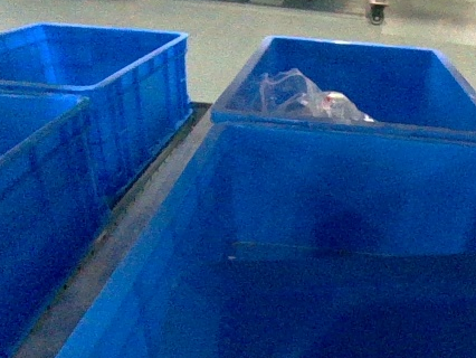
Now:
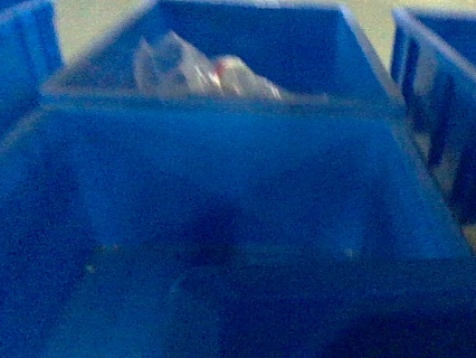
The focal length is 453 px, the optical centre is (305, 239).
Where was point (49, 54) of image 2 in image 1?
[179, 80]
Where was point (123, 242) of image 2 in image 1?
[257, 239]
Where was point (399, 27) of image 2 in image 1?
out of view
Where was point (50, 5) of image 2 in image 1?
[185, 42]
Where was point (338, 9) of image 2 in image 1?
[431, 52]
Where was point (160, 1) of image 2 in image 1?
[277, 43]
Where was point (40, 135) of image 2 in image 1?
[220, 146]
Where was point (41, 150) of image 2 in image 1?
[219, 157]
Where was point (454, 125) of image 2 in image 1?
out of view
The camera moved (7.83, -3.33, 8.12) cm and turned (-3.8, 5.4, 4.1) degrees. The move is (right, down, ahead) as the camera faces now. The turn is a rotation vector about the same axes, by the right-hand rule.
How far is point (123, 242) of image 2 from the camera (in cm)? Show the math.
Match in image 1: (257, 239)
Lens distortion: small
Corrected for the turn = (257, 239) rotated by (3.8, -5.4, -4.1) degrees = (212, 214)
Parallax in x = 212 - 123 = 89 px
Pixels from centre = 212 - 305 = -93 px
Depth = (focal length · move right - pixels from centre · move ahead) / parallax = (453 · 7.83 - (-93) · 8.12) / 89 = (3546.99 - (-755.16)) / 89 = 4302.15 / 89 = 48.3 cm
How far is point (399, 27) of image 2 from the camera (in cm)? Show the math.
Match in image 1: out of view, so can't triangulate
Depth by eye ≈ 79.1 cm
